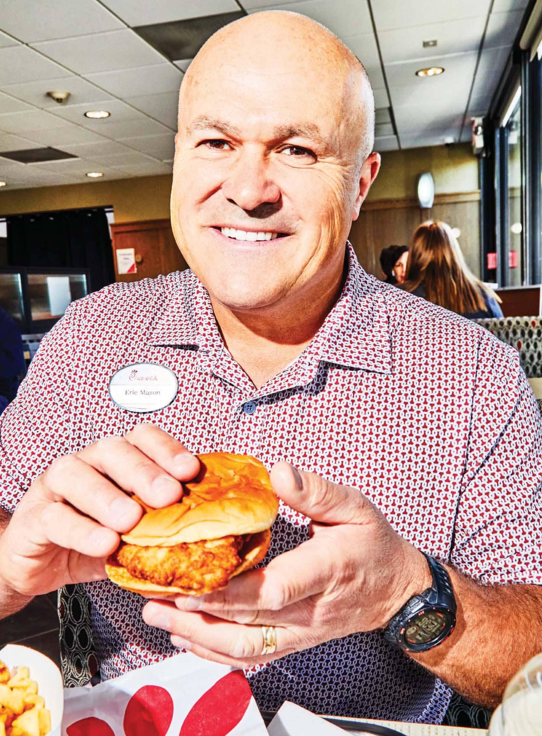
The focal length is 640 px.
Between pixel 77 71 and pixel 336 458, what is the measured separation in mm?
5565

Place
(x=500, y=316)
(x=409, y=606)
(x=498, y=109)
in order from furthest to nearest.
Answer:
1. (x=498, y=109)
2. (x=500, y=316)
3. (x=409, y=606)

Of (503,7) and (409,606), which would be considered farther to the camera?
(503,7)

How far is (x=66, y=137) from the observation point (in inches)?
304

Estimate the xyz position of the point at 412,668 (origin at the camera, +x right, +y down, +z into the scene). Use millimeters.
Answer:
(243, 516, 1095)

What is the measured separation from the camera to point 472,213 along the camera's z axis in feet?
31.2

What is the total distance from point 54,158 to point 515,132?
5878 mm

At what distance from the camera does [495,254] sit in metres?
8.64

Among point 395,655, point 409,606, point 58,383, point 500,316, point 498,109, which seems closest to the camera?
point 409,606

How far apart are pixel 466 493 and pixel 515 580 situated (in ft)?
0.51

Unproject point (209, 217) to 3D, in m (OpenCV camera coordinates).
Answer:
(-0.11, -0.28, 1.18)

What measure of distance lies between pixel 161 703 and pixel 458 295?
421 cm

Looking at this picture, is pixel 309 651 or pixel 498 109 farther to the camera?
pixel 498 109

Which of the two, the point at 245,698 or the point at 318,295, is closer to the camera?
the point at 245,698

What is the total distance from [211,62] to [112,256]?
10.5 meters

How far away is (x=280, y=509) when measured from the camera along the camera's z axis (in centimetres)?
105

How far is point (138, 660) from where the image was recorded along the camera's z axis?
109 cm

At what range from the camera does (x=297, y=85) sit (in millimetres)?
1110

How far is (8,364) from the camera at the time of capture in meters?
5.03

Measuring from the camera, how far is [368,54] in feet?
18.6

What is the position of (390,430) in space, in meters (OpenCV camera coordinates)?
(0.21, 0.11, 1.11)

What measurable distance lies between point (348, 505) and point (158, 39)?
5140mm

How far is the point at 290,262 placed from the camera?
44.7 inches
